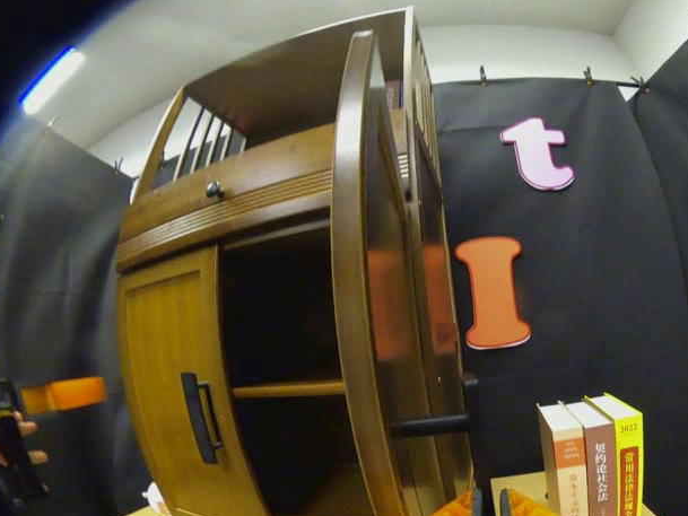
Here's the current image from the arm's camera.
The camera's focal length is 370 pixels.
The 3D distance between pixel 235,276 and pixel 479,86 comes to 1097 millimeters.
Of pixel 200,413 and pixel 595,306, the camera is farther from pixel 595,306.
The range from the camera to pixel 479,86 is 1118 millimeters.
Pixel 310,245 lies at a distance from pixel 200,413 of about 321 millimeters.
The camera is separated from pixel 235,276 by 575 millimeters.
